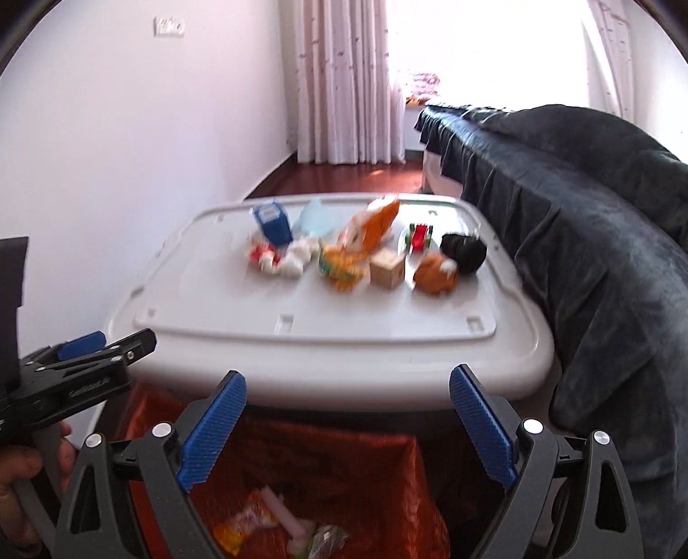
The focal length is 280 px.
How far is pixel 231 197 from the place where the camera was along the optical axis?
1202mm

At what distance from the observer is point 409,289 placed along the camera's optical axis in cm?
35.4

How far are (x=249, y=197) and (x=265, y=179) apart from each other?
241mm

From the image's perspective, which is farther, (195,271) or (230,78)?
(230,78)

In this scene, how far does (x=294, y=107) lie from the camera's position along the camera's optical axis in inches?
69.25

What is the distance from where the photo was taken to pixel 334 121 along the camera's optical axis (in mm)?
1751

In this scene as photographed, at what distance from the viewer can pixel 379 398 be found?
0.786 ft

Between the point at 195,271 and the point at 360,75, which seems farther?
the point at 360,75

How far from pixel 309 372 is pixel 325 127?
197.7 centimetres

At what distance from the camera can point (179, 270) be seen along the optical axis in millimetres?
422

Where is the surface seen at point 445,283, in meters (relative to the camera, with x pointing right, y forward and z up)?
(0.127, 0.331, -0.005)

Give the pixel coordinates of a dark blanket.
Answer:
[615, 256]

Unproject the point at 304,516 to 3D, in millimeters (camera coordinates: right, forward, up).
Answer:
(-71, 344, -406)

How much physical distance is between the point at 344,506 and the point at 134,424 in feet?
1.183

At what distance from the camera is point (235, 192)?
1237 millimetres

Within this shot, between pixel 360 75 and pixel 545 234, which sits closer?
pixel 545 234

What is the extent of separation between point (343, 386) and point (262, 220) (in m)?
0.297

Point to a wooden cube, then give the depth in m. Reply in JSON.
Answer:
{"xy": [387, 267], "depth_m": 0.341}

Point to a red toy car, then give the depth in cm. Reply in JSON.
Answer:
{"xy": [420, 236], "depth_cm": 42.6}

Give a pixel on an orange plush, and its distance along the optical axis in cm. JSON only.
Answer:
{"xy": [435, 267], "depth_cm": 33.5}

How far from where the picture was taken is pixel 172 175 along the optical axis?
0.774m
